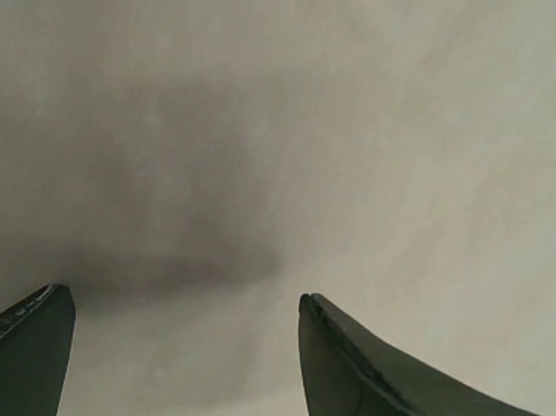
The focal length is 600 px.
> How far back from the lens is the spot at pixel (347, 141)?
16.7 centimetres
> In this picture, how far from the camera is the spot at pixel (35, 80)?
12.2 centimetres
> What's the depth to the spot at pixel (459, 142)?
18.7 centimetres
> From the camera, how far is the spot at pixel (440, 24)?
16.5 centimetres
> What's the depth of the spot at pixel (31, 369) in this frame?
11.1 centimetres
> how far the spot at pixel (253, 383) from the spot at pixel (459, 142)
9.9 centimetres
